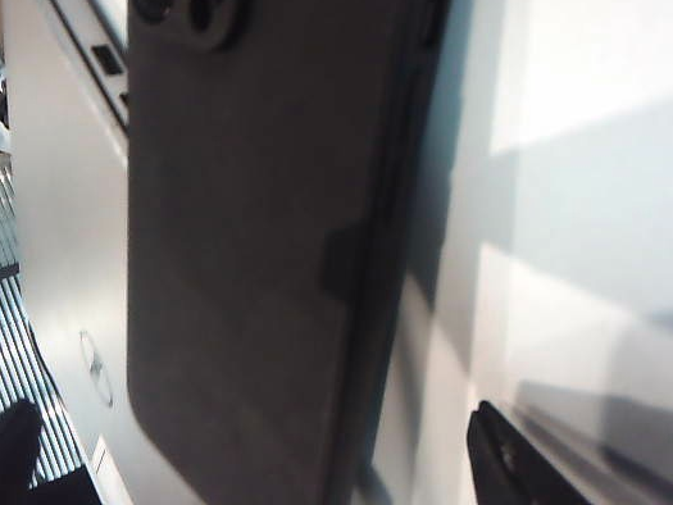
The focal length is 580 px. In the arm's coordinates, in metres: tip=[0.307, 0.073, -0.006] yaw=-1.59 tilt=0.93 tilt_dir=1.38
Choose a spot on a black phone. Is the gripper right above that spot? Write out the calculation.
Black phone: at (287, 8)
Going straight down, the gripper lands at: (358, 370)
Gap right in the image ≈ -0.023 m
Gap up in the image ≈ 0.063 m
Image right, in the arm's axes = (cos(yaw), sin(yaw)) = (cos(-1.59), sin(-1.59)) = (-0.019, -1.000)
Image up, in the arm's axes = (-sin(yaw), cos(yaw)) = (1.000, -0.019)
Move = gap right * image right + gap up * image up = -0.023 * (-0.019, -1.000) + 0.063 * (1.000, -0.019) = (0.063, 0.022) m
New position = tip + move = (0.307, 0.073) + (0.063, 0.022) = (0.370, 0.095) m
Length of the move = sqrt(0.063^2 + 0.022^2) = 0.067 m
Lined up (within 0.02 m)? 0.067 >= 0.02, so no
